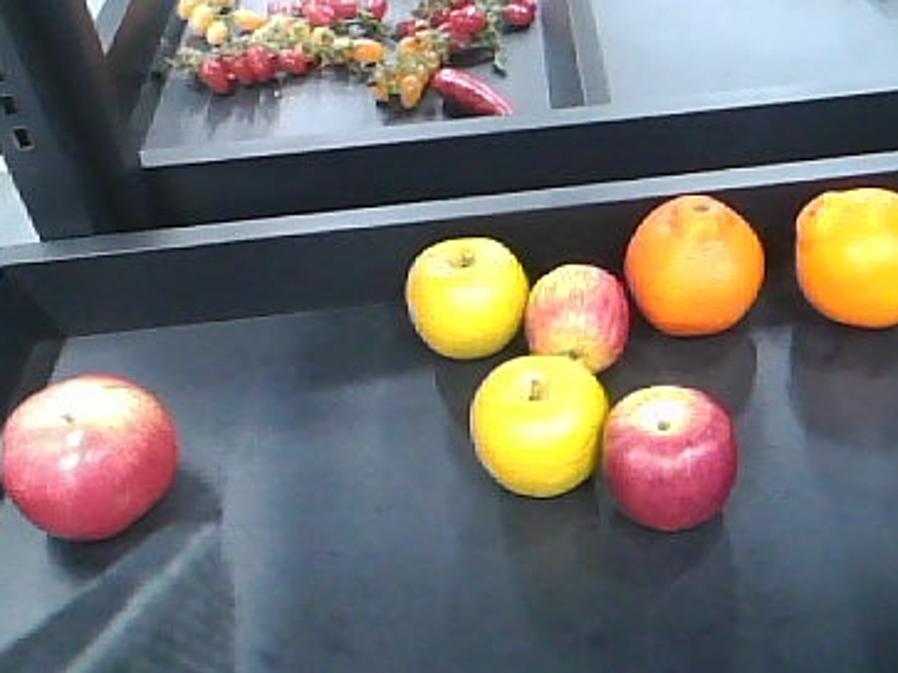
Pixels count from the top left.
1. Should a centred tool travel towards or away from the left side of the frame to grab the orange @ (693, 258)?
Away from.
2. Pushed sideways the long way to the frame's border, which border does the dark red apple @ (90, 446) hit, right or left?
Right.
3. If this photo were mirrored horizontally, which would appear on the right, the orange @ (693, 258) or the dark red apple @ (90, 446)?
The dark red apple.
